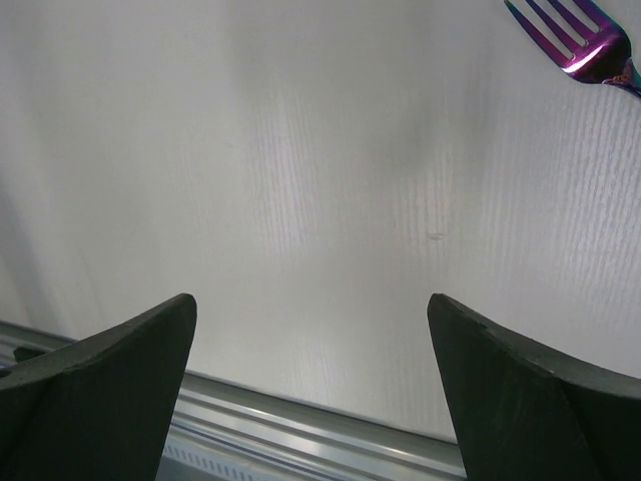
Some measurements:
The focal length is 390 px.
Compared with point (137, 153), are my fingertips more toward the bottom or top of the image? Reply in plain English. The fingertips are nearer the bottom of the image than point (137, 153).
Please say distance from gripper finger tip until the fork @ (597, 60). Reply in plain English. The distance separating the fork @ (597, 60) from the fingertips is 179 millimeters.
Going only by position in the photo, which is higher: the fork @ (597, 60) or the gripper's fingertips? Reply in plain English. In the photo, the fork @ (597, 60) appears higher than the gripper's fingertips.
